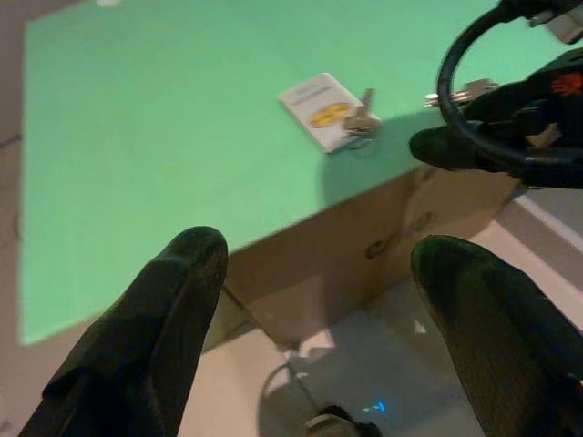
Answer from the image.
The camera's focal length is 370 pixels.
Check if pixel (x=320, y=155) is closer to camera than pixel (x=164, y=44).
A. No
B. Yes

B

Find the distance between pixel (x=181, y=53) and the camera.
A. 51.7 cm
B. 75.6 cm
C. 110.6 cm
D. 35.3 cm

D

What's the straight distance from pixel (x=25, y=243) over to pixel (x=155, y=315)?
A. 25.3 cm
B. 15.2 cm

A

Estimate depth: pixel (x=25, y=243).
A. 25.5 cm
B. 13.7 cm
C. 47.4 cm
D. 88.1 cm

A

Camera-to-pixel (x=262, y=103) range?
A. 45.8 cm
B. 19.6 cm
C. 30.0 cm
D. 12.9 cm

C

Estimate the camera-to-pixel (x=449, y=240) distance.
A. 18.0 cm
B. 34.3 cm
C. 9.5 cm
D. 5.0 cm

C

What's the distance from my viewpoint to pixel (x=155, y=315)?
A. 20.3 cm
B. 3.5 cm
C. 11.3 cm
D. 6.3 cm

D

